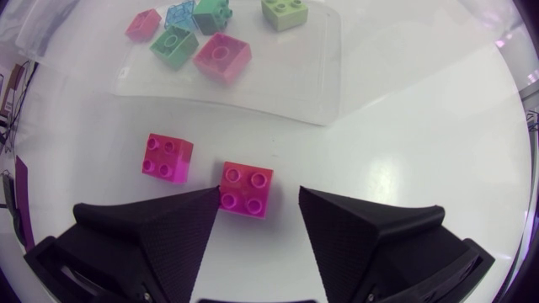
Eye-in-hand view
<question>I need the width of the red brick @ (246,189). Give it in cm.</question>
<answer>3.1</answer>
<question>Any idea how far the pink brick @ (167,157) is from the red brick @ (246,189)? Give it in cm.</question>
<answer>6.0</answer>
